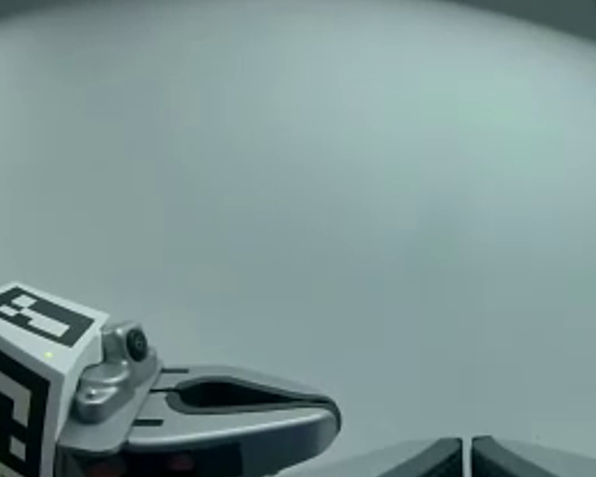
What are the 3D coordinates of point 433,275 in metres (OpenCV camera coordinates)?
(0.264, 0.073, 0.658)

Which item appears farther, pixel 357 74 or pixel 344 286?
pixel 357 74

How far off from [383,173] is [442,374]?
1.434ft

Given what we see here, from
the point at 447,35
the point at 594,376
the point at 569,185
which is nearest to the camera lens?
the point at 594,376

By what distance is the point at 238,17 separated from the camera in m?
0.925

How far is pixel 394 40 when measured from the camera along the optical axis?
84.6 cm

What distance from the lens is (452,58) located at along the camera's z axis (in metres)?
0.813

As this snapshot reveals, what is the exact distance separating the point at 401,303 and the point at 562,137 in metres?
0.622

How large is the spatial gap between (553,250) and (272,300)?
61.9cm

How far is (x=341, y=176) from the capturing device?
29.36 inches

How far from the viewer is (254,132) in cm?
80.5

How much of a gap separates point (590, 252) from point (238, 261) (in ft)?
2.595

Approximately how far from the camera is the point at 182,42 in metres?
0.918

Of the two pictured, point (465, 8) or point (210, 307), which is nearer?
point (210, 307)

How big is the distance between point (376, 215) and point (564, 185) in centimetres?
48.4

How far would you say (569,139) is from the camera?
2.316 feet

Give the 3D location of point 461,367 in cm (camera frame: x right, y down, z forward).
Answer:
(30.2, 25.7, 59.9)

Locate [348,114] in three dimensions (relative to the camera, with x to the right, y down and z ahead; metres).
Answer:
(0.101, -0.283, 0.791)

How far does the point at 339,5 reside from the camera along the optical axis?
0.903 m

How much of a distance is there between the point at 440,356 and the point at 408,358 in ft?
0.214

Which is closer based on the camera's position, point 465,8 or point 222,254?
point 222,254

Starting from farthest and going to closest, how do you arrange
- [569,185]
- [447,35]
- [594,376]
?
[447,35] > [569,185] > [594,376]

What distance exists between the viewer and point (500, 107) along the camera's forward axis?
75.5 centimetres
